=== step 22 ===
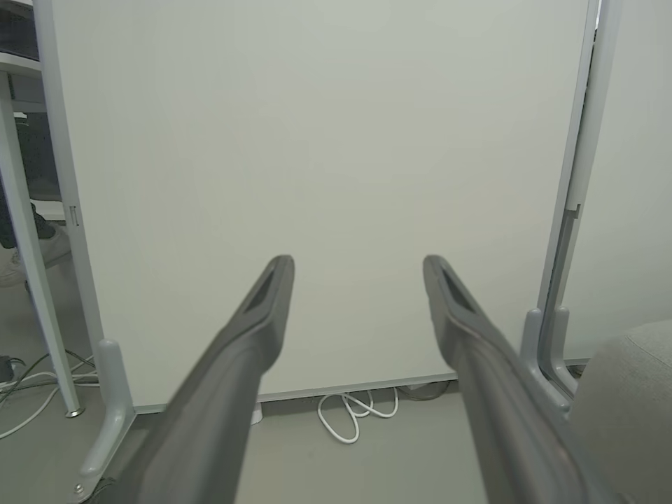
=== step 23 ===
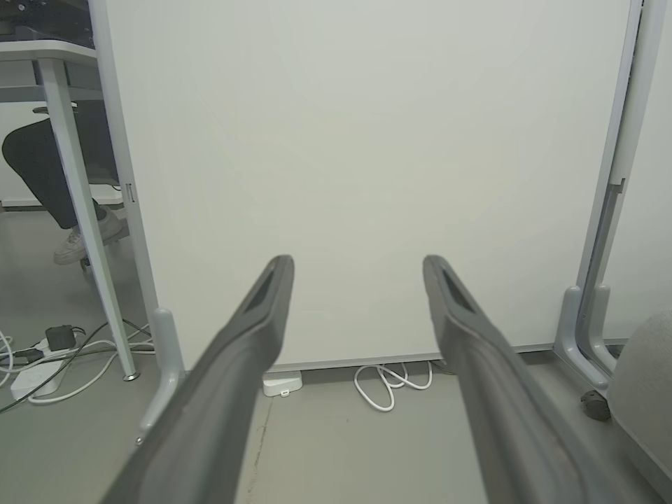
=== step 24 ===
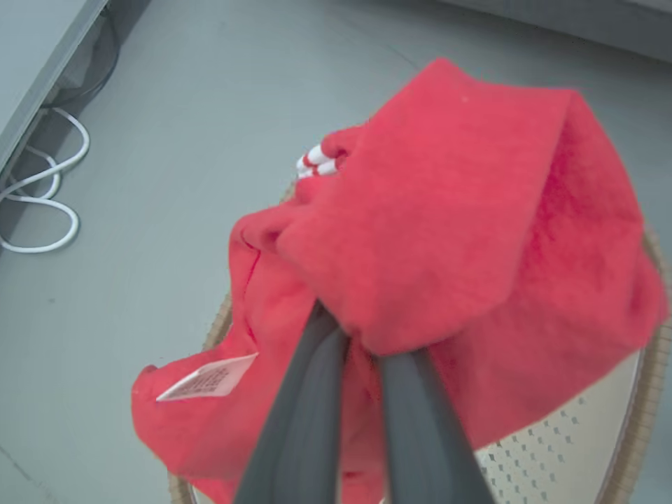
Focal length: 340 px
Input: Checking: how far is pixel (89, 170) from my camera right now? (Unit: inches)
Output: About 19.0in.
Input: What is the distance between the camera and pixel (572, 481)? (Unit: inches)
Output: About 7.1in.
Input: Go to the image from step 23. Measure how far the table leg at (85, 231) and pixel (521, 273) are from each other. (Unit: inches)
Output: About 40.8in.
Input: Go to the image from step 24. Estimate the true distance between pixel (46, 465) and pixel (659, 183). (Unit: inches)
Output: About 28.8in.
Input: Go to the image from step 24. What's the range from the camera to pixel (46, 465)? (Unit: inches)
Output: About 16.2in.
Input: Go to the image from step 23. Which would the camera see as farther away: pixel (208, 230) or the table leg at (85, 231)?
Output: The table leg at (85, 231).
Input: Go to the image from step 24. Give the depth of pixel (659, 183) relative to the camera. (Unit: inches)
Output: About 11.6in.
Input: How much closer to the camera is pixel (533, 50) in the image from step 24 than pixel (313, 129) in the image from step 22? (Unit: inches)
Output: 11.0in.
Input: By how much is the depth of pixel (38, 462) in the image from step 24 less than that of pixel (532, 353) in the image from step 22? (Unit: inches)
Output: 16.8in.
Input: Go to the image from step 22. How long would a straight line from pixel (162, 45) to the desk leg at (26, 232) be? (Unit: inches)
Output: About 20.7in.
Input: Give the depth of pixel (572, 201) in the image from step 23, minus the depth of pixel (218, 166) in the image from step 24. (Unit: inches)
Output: 10.6in.
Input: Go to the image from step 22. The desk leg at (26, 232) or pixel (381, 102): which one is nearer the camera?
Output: Pixel (381, 102).
